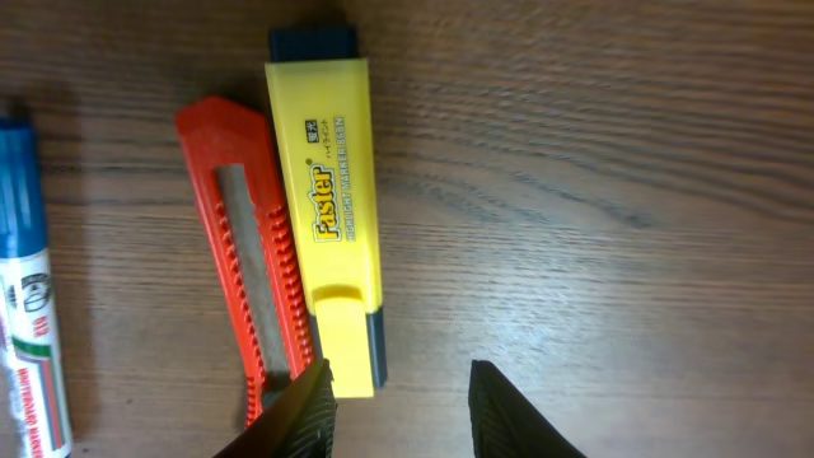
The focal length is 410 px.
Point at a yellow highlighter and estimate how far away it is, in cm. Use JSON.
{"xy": [318, 69], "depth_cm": 10.1}
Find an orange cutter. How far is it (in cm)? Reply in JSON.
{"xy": [221, 129], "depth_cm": 11.1}
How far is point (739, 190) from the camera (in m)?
0.132
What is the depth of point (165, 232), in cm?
13.2
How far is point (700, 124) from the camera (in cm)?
12.3
